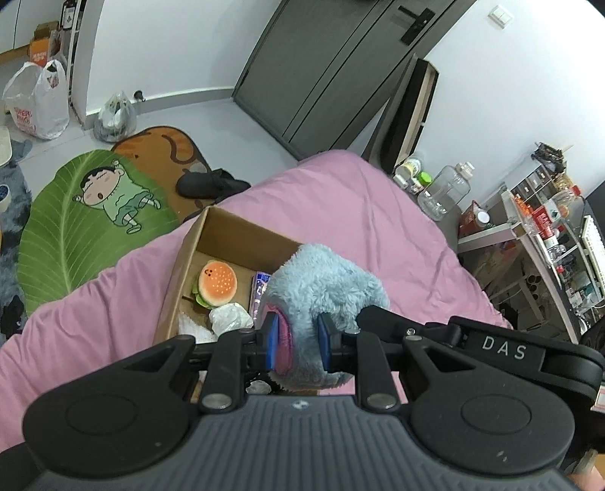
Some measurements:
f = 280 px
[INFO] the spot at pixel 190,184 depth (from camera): 920 mm.
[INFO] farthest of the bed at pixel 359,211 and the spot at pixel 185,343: The bed at pixel 359,211.
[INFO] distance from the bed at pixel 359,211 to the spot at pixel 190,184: 633 mm.
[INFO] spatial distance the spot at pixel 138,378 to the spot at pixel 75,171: 1053 mm.
